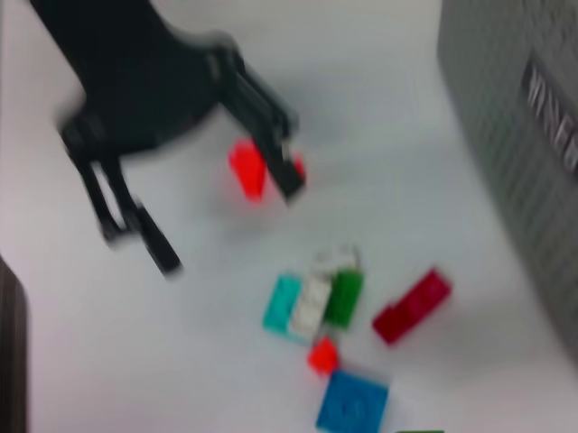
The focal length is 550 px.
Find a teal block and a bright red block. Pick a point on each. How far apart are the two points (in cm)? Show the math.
Teal block: at (287, 288), depth ≈ 30.5 cm
Bright red block: at (400, 317), depth ≈ 29.4 cm
Offset in the image plane ≈ 6.2 cm
Depth offset = 30.5 − 29.4 = 1.1 cm
Total distance = √(offset in the image plane² + depth offset²) = √(6.2² + 1.1²) = 6.3 cm
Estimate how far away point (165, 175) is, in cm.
36.1
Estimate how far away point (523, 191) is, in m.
0.28
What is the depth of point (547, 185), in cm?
25.3
